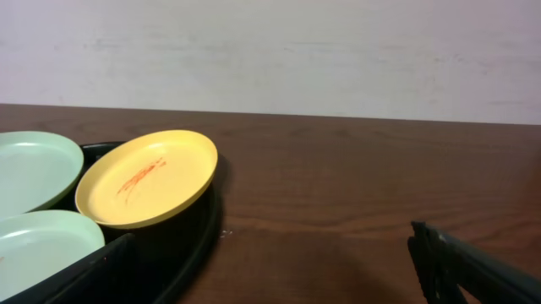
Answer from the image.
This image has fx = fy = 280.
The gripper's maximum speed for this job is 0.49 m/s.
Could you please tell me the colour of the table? The table is dark brown.
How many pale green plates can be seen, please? There are two pale green plates.
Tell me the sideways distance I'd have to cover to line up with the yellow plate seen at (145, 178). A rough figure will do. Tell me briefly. 17 cm to the left or so.
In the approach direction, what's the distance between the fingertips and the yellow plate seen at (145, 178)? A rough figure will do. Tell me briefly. 26 cm more.
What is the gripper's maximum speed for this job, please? The gripper's maximum speed is 0.49 m/s.
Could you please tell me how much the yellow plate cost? Sorry, I can't tell its price.
